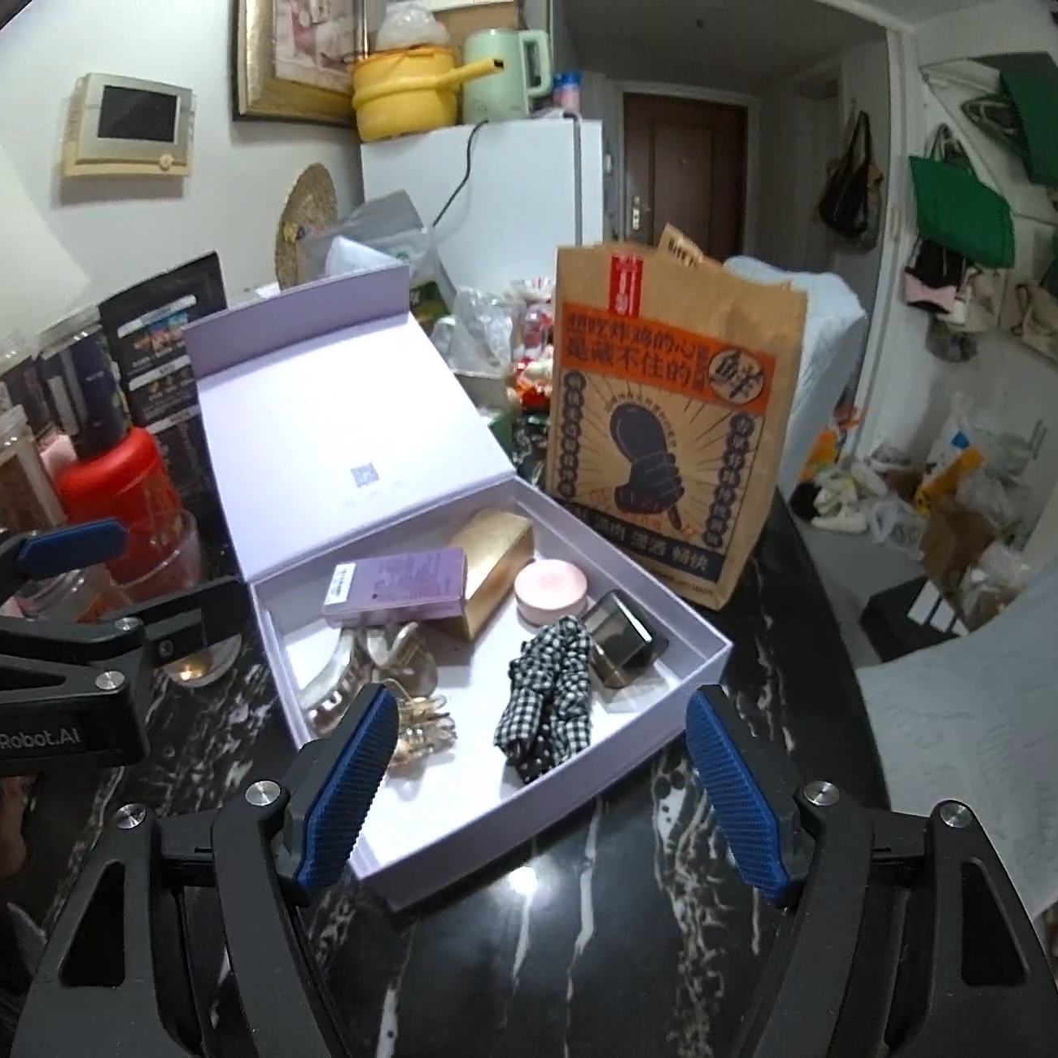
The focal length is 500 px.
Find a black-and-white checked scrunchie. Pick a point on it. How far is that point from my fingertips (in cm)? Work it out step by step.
Where the fingertips would meet: at (547, 693), depth ≈ 12.9 cm
Black-and-white checked scrunchie: at (541, 729), depth ≈ 25.1 cm
Forward = object depth − fingertip depth = 25.1 − 12.9 = 12.2 cm
Right of the fingertips ≈ -0.2 cm
Down from the fingertips ≈ 5.4 cm
Straight-line distance = √(forward² + right² + down²) = √(12.2² + (-0.2)² + 5.4²) = 13.3 cm
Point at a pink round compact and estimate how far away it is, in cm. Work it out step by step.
Position in the image: (550, 589)
Edges: (517, 597), (586, 583)
Apparent span = √((586 − 517)² + (597 − 583)²) = 70 px
Real span ≈ 4.8 cm
Depth = focal length × real span ÷ apparent span = 500 × 4.8 ÷ 70 = 34.3 cm
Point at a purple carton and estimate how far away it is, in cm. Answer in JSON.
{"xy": [423, 585], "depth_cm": 29.6}
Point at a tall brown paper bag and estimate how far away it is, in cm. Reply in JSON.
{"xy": [676, 361], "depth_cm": 27.0}
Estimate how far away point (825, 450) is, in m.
1.67
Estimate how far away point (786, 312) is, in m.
0.22
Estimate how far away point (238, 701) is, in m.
0.29
